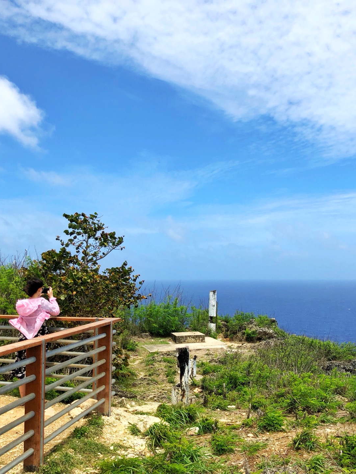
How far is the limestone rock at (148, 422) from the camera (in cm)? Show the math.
Edge pixels: (136, 422), (159, 422)
Actual span ≈ 32.2 cm
Span in pixels = 159 − 136 = 23 px
Focal length ≈ 410 px
Distance = focal length × actual span ÷ span in pixels = 410 × 32.2 ÷ 23 = 574.0 cm
